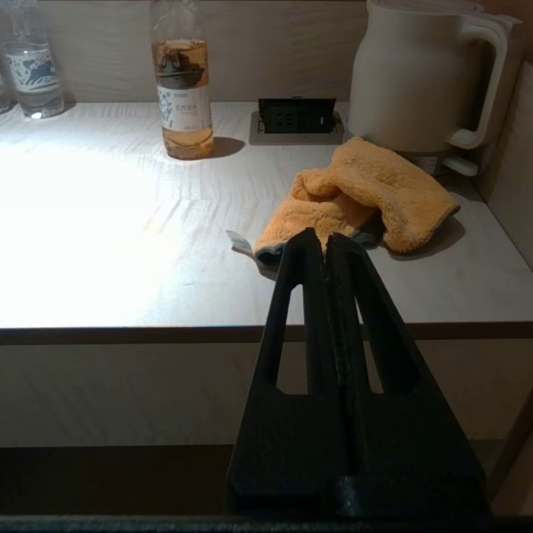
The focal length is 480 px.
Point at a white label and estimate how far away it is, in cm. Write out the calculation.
Position in the image: (184, 102)
Edges: (160, 109), (210, 107)
Size in the image = √((210 - 160)² + (109 - 107)²) = 50 px
Actual size ≈ 5.9 cm
Depth = focal length · actual size / size in the image = 480 · 5.9 / 50 = 56.6 cm
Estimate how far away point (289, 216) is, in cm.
45.9
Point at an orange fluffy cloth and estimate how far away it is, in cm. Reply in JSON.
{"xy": [371, 183], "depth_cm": 44.1}
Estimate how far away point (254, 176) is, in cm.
57.3
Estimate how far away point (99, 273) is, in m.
0.424
